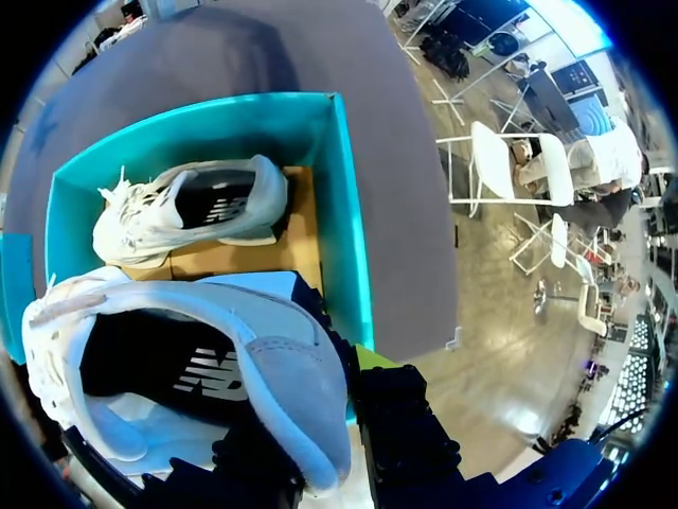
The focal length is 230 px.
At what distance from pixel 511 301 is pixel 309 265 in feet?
6.526

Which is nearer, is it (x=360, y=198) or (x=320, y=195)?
(x=320, y=195)

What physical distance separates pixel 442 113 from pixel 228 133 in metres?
1.740

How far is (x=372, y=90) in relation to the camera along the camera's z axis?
32.2 cm

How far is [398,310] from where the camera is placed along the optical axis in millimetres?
331

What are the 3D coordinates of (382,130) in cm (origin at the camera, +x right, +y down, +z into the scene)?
(7.7, -21.5, 32.6)

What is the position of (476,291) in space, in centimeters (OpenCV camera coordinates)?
(98.6, 22.2, 136.2)

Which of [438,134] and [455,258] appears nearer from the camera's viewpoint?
[455,258]

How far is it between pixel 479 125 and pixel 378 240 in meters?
1.058

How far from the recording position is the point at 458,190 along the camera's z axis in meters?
1.306

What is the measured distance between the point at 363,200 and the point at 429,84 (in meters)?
1.797

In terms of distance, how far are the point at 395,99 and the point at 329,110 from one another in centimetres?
26.2

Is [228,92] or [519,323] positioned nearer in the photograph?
[228,92]

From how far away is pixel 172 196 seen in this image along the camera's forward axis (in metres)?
0.144

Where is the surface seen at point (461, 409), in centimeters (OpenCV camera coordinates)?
(106.7, 128.9, 138.6)

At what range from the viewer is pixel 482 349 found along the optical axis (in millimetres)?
1408

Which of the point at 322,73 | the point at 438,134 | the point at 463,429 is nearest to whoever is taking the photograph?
the point at 322,73

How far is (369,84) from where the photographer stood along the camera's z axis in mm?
320

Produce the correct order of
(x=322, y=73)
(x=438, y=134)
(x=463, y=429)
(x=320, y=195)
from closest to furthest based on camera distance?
1. (x=320, y=195)
2. (x=322, y=73)
3. (x=438, y=134)
4. (x=463, y=429)

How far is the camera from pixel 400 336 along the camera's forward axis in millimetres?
333

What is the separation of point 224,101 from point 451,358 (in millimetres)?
1708

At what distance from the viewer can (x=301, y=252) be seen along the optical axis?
28.8cm

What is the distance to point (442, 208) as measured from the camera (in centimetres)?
35.4
